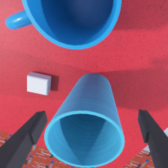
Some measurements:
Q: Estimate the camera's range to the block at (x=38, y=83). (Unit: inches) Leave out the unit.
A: 9.1
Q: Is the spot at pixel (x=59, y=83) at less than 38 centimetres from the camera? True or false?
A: True
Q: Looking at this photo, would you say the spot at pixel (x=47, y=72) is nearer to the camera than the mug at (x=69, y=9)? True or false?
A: False
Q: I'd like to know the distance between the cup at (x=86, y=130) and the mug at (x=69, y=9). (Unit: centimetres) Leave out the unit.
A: 14.9
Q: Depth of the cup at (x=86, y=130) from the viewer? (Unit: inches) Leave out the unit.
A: 8.0
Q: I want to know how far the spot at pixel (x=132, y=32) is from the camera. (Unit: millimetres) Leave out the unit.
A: 197
